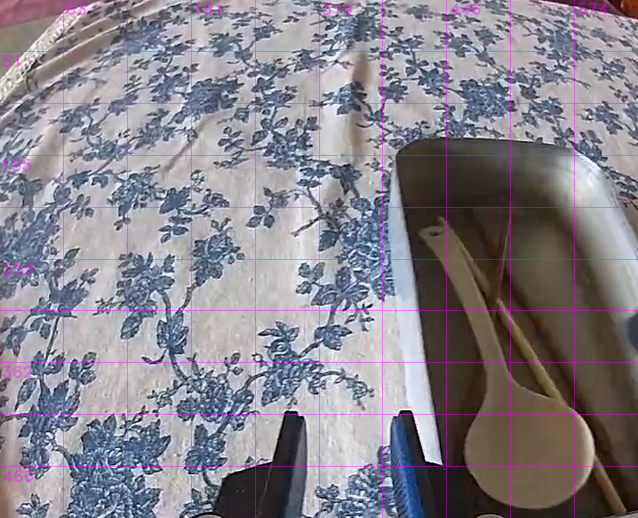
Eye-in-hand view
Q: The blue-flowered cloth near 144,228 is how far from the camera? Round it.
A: Around 12 inches.
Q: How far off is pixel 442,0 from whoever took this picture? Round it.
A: Around 23 inches.
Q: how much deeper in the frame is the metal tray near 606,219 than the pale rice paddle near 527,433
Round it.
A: Around 2 inches.
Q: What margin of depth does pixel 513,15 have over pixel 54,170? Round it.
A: Around 7 inches.
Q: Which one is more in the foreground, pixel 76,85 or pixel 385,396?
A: Pixel 385,396.
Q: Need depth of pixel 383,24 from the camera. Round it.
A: Around 20 inches.
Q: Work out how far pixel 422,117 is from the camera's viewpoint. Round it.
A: Around 15 inches.
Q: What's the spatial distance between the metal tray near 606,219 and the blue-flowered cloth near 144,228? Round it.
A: Around 11 inches.
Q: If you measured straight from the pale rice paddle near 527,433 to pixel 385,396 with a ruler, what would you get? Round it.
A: Around 3 inches.
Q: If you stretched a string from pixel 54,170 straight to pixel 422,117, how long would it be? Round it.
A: Around 11 inches.
